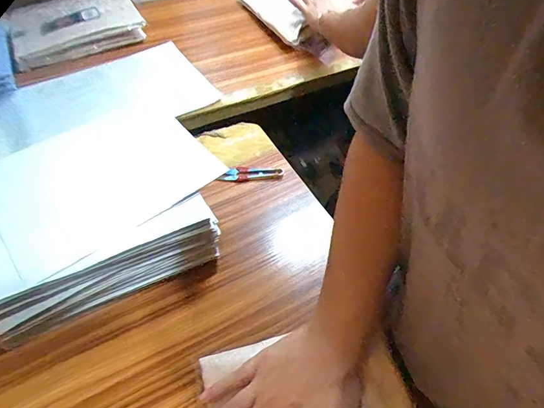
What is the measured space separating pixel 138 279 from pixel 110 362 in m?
0.091

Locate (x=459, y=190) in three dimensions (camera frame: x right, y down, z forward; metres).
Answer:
(0.105, -0.008, 0.209)

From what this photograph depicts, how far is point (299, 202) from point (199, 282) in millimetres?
187

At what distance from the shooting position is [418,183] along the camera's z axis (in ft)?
0.827

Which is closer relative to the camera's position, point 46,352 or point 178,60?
point 46,352

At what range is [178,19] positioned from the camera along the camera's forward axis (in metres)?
0.895

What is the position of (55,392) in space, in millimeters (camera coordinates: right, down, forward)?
(-224, 195, 409)

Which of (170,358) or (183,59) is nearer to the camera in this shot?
(170,358)

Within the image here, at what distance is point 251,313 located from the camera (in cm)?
46.2

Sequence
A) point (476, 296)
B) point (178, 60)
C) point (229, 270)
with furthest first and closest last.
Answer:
point (178, 60) → point (229, 270) → point (476, 296)

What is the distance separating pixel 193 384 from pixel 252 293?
4.67 inches

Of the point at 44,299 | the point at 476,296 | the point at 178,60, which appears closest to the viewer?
the point at 476,296

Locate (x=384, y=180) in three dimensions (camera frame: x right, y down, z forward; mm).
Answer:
(116, -25, 388)

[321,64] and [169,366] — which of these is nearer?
[169,366]

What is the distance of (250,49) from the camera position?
0.825 meters

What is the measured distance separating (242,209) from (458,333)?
346 millimetres

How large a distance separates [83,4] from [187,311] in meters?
0.676

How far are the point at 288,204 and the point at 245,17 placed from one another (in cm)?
58.3

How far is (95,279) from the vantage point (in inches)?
16.86

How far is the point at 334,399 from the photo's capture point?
35.6 cm

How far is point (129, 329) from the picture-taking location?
448 millimetres

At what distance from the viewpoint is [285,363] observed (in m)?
0.377

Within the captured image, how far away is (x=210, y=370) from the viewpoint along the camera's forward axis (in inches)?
16.02
